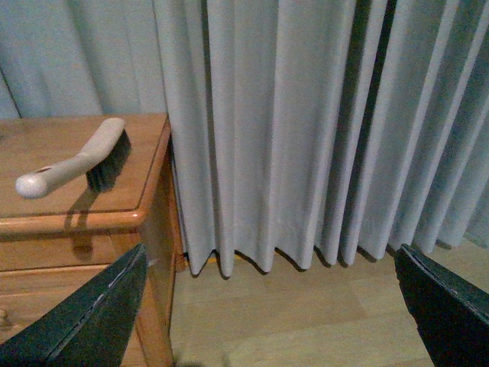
How far does the hand have to reach forward to get level with the brush at 101,158? Measure in mm. Answer: 285 millimeters
In this picture, the brush at 101,158 is left of the gripper or right? Answer: Left
